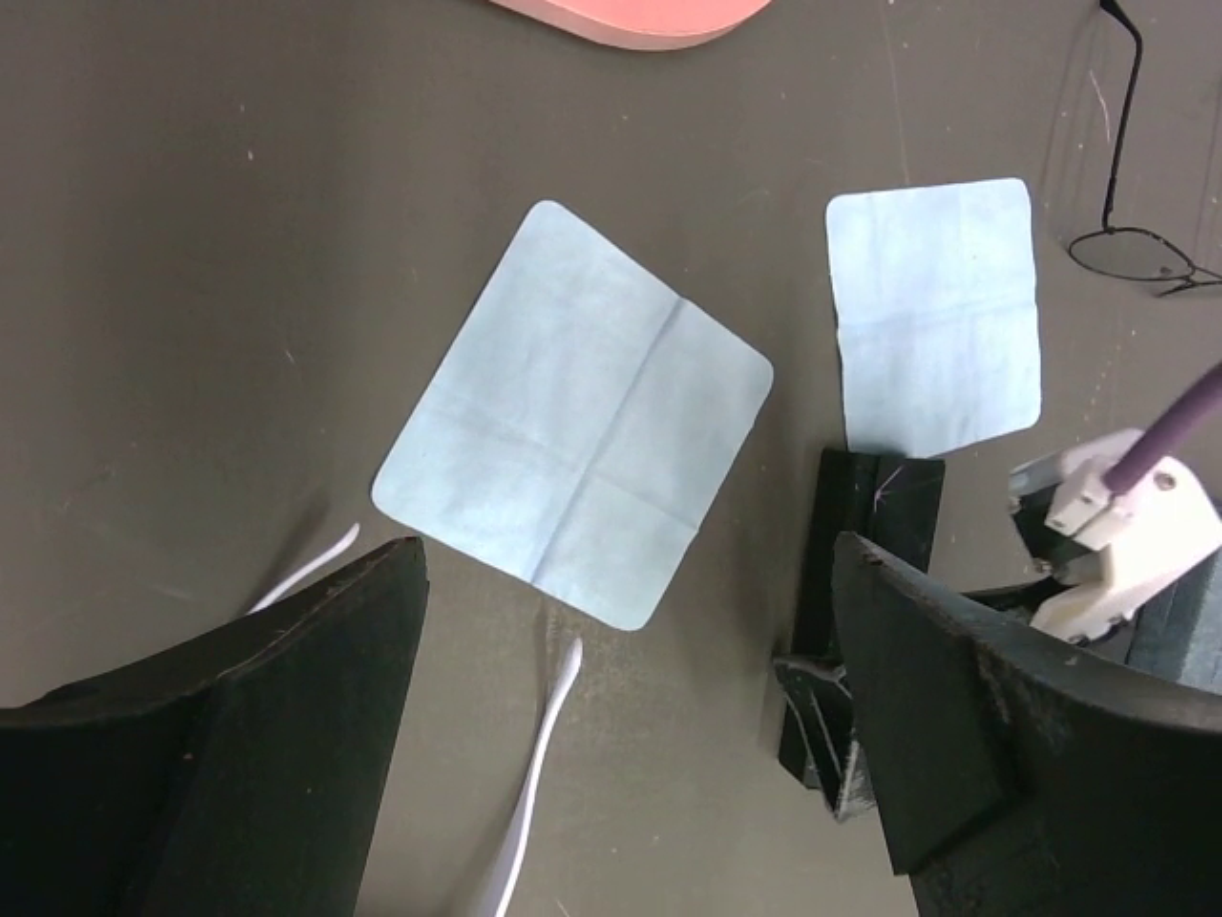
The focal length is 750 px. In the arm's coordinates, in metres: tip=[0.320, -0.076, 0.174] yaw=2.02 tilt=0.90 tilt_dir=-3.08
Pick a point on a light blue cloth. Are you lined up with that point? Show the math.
Light blue cloth: pixel (930, 262)
Where the gripper would land if lowered straight down: (458, 487)
Error right in the image ≈ 0.240 m
Error up in the image ≈ 0.105 m
Image right, in the arm's axes = (cos(yaw), sin(yaw)) = (cos(2.02), sin(2.02)) = (-0.434, 0.901)
Image up, in the arm's axes = (-sin(yaw), cos(yaw)) = (-0.901, -0.434)
Move = error right × image right + error up × image up = 0.240 × (-0.434, 0.901) + 0.105 × (-0.901, -0.434) = (-0.199, 0.171) m
New position = tip + move = (0.320, -0.076) + (-0.199, 0.171) = (0.121, 0.095) m
Length of the move = √((-0.199)² + 0.171²) = 0.262 m
Lined up (within 0.02 m)? 0.262 ≥ 0.02, so no
